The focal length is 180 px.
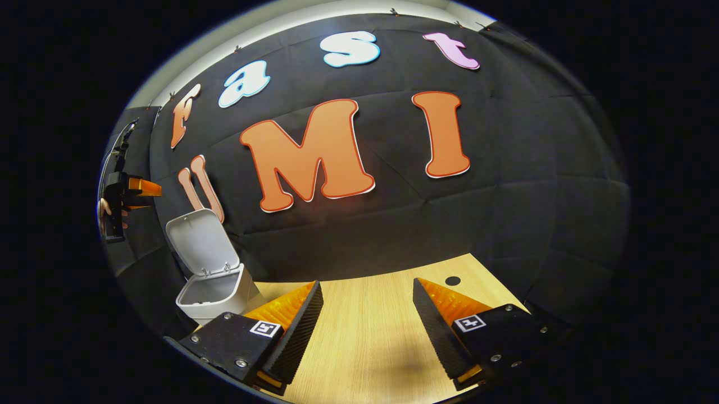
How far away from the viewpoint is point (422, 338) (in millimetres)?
343

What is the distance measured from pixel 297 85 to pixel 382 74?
0.820ft

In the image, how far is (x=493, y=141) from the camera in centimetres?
45.7

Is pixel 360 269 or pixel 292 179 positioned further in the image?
pixel 360 269

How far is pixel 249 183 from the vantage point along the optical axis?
1.672ft

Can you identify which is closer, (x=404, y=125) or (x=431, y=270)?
(x=404, y=125)

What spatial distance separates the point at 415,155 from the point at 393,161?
7.0 cm

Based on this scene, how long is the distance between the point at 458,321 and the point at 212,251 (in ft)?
1.837

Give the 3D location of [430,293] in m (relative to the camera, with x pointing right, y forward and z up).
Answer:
(0.049, 0.107, -0.069)

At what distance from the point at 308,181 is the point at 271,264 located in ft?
1.363

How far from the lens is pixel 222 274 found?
1.250 feet

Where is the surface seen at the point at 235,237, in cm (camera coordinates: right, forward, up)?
(-49.4, 58.3, -13.4)

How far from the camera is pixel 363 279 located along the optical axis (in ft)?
2.192

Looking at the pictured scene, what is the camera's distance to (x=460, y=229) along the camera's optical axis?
58.2cm

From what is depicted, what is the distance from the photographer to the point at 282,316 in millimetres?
84

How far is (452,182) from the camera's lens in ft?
1.688

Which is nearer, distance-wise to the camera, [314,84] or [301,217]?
[314,84]
